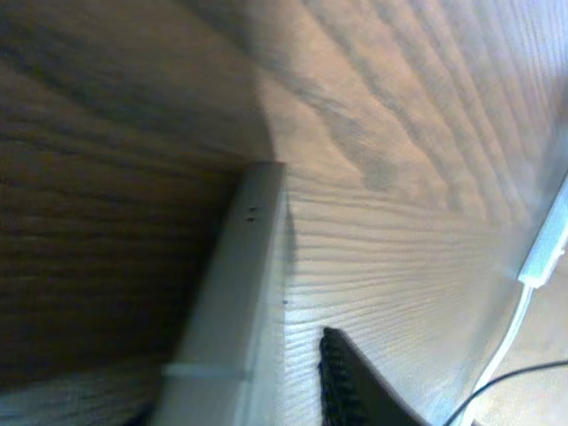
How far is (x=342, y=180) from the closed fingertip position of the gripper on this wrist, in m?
0.050

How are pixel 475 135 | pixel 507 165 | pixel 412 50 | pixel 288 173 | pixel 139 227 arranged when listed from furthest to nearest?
pixel 507 165
pixel 475 135
pixel 412 50
pixel 288 173
pixel 139 227

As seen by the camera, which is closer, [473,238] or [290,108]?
[290,108]

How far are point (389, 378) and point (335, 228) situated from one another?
153 mm

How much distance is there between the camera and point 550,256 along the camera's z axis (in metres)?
0.495

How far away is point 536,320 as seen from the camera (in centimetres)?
83.0

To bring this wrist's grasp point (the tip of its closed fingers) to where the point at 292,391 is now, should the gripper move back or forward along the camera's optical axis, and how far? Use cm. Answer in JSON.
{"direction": "forward", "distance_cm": 4.3}

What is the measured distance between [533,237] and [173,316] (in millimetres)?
522

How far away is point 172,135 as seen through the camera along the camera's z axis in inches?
2.58

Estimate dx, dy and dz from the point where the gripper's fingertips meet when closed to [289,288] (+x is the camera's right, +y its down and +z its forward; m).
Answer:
(0.004, -0.012, 0.016)

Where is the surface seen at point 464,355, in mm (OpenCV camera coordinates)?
(199, 158, 426)

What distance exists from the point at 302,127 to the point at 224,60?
2.7 centimetres

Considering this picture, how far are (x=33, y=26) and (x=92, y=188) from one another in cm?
2.3

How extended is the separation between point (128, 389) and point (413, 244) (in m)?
0.132

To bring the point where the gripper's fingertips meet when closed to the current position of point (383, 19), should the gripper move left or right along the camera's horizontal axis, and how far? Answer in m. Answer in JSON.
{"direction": "right", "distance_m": 0.028}

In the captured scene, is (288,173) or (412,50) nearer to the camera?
(288,173)

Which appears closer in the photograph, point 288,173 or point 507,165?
point 288,173

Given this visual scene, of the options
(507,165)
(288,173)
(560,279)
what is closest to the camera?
(288,173)

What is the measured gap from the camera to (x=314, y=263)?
11.6 centimetres

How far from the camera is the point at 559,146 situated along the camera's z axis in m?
0.375

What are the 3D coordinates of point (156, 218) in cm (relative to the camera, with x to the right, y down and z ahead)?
(-2.3, 0.1, 6.9)

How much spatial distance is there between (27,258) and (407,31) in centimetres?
10.5

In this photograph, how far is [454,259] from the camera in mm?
238

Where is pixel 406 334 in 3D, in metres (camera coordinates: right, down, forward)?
(0.070, 0.069, 0.220)

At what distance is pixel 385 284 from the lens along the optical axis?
16.7 cm

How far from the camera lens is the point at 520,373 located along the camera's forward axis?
824 millimetres

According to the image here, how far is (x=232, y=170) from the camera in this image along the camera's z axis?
0.258ft
